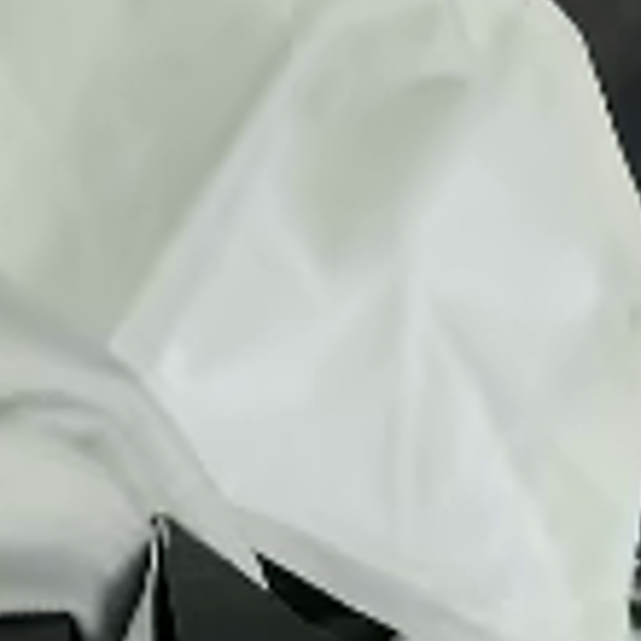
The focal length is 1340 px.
I want to know how far the spot at pixel (32, 171) is from the camera. -> 29.7 centimetres
What's the camera's distance to the spot at pixel (614, 212)? -> 38.1 centimetres
Going by depth from the camera, is the spot at pixel (597, 113) the nearer one relative to the spot at pixel (78, 212)? (Y/N) -> N
More than 70 centimetres between the camera and the spot at pixel (562, 160)? (Y/N) -> N
